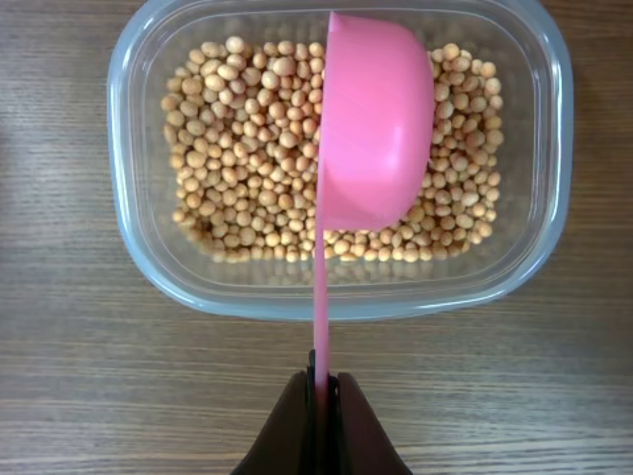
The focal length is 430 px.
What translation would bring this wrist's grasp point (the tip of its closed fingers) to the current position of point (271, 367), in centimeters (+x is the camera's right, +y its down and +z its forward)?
(-2.6, 3.5, 13.7)

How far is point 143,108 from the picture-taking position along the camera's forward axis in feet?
0.495

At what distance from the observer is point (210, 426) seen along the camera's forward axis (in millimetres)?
235

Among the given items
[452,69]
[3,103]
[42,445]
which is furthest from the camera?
[42,445]

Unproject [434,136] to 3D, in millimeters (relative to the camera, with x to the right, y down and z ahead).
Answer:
(52, -44, 185)

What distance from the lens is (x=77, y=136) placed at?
0.213 m

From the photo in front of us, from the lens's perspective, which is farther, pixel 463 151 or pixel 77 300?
pixel 77 300

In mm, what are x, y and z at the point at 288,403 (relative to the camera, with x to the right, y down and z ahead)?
(-5, 30, 77)

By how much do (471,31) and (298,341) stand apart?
166mm

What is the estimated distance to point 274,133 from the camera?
0.186 metres

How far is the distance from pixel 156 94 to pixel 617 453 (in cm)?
30.7

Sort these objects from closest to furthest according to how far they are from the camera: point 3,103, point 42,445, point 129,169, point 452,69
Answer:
point 129,169 → point 452,69 → point 3,103 → point 42,445

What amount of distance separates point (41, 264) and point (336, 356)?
0.161m

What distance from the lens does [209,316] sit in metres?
0.227

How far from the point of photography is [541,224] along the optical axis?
0.153 meters

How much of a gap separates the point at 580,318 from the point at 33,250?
29.4 centimetres

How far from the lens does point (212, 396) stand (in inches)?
9.16

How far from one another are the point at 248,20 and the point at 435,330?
175mm

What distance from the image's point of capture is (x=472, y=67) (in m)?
0.173

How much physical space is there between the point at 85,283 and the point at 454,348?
7.86 inches

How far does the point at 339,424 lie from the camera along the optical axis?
0.069 metres

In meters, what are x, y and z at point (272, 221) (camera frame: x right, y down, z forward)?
(-0.020, -0.007, 0.193)

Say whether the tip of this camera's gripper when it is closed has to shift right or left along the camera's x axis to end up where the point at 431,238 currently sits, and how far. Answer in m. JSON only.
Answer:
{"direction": "right", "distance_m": 0.049}

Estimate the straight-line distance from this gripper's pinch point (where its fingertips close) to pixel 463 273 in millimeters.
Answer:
90

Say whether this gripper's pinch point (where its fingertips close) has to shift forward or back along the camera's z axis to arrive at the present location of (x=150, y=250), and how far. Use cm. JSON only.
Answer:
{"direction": "forward", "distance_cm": 5.5}

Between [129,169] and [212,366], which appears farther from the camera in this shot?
[212,366]
